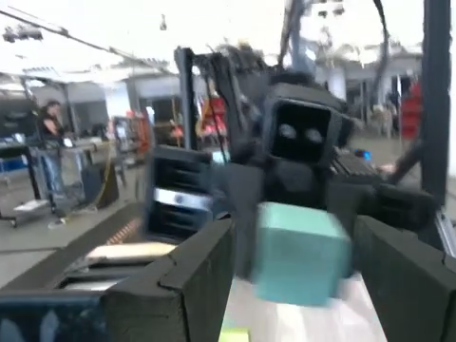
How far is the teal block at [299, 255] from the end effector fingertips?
Around 0.016 m to the teal block at [299, 255].
